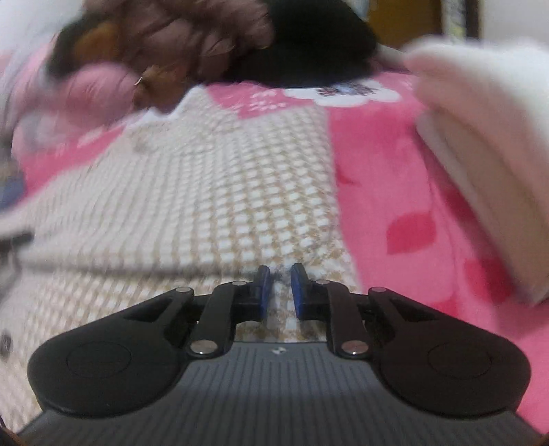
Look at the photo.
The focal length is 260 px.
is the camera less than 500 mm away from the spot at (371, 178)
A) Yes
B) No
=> A)
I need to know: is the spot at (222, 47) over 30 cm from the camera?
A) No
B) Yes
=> B)
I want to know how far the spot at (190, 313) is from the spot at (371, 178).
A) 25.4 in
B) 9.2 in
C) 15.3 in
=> B)
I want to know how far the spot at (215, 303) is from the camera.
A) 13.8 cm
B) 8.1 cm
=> B)
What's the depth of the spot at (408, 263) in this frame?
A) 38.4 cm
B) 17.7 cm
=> B)
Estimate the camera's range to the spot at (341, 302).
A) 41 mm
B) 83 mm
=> B)
